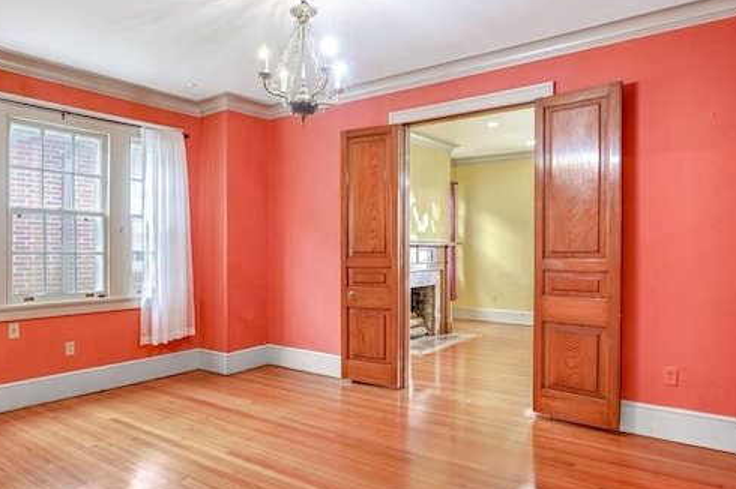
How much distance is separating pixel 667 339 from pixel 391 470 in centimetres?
210

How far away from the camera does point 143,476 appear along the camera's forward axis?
2796 mm

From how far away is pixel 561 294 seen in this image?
12.5ft

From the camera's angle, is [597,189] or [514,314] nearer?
[597,189]

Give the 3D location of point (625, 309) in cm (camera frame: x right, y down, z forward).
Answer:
(182, 47, 366)

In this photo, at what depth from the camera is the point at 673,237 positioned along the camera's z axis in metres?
3.51

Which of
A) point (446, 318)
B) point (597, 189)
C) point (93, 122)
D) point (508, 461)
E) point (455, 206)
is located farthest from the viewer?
point (455, 206)

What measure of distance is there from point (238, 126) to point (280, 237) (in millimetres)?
1292

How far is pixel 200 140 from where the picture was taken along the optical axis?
5476mm

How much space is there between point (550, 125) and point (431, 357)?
3.19 m

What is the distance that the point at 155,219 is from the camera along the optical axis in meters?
4.86

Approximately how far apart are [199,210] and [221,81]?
1.44m

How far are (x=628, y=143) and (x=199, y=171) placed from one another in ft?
13.5

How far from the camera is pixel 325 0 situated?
317 centimetres

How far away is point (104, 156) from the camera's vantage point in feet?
15.2

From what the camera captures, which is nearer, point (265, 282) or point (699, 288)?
point (699, 288)

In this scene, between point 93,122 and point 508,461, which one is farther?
point 93,122

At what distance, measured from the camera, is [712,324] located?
133 inches

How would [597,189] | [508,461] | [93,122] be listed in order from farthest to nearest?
[93,122], [597,189], [508,461]

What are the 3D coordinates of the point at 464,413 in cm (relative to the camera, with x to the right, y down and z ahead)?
(77, 135, 402)

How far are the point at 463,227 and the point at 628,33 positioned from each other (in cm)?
574

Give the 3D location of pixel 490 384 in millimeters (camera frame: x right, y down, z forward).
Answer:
(1161, 1345, 4838)

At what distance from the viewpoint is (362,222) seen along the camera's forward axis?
4873mm
